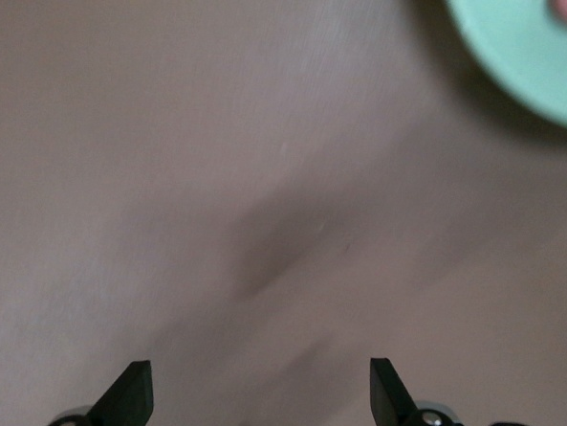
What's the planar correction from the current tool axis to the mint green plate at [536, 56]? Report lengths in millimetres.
Go 133 millimetres to the right and 142 millimetres up.
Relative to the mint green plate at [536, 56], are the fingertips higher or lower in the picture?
The fingertips are lower in the picture.
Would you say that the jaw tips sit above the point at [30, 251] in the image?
No.
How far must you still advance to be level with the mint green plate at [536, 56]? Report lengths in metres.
0.029 metres forward.
